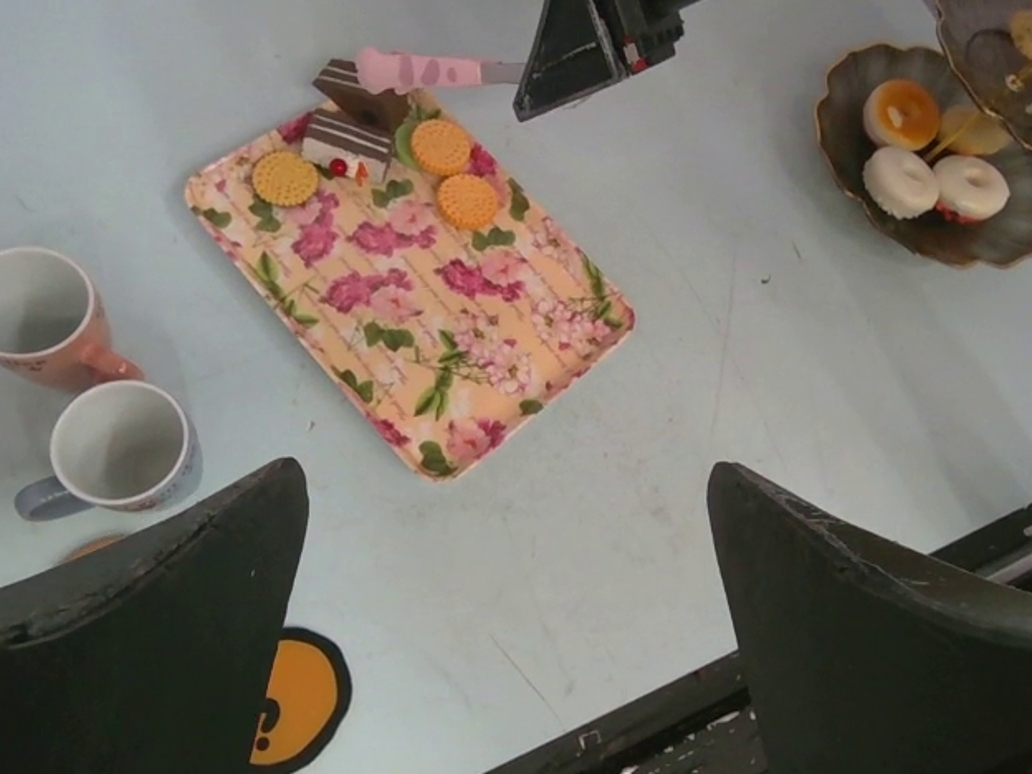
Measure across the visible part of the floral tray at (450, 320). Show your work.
Actual size ≈ 29.6 cm
Edges: (291, 121), (540, 411)
Size in pixels = √((540 − 291)² + (411 − 121)²) = 382 px
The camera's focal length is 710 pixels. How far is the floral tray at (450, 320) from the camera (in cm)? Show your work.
Depth = focal length × actual size ÷ size in pixels = 710 × 29.6 ÷ 382 = 55.0 cm
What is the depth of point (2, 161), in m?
0.508
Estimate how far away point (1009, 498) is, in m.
0.580
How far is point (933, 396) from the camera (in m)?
0.599
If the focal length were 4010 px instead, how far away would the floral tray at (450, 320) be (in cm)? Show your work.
Depth = focal length × actual size ÷ size in pixels = 4010 × 29.6 ÷ 382 = 310.7 cm
